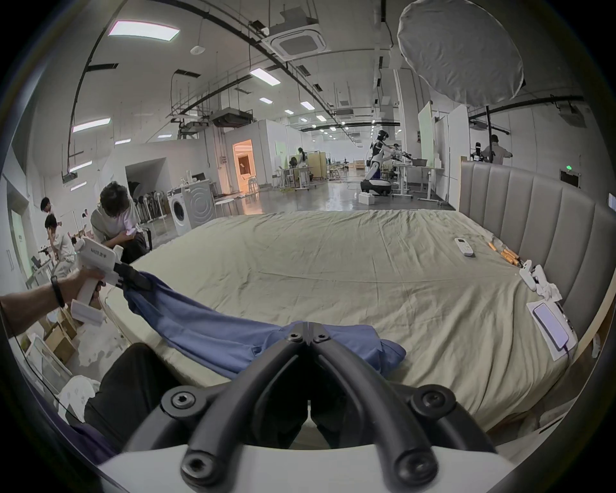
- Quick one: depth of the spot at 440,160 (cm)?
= 279
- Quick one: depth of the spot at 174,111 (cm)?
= 432
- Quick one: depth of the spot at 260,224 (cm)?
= 110
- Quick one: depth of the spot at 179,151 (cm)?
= 555
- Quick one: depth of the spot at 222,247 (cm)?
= 82
